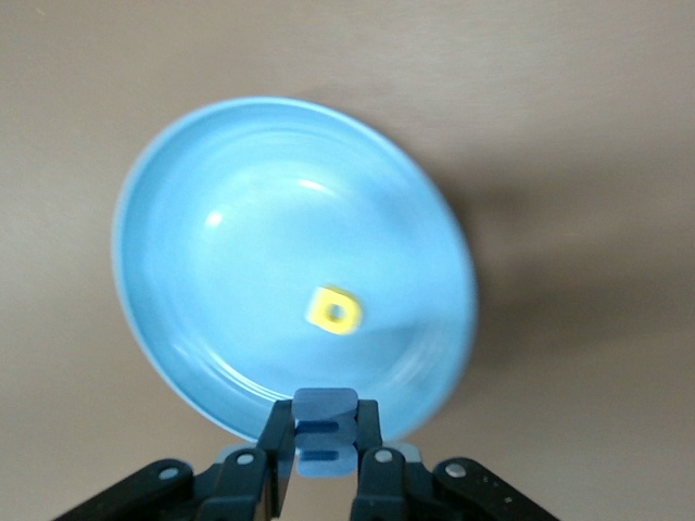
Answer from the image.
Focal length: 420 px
1. depth of the blue plate at (194, 206)
Maybe 0.230 metres.
2. depth of point (370, 115)
Maybe 0.201 metres.
3. depth of point (482, 371)
Maybe 0.227 metres.
4. depth of point (101, 124)
Maybe 0.238 metres.
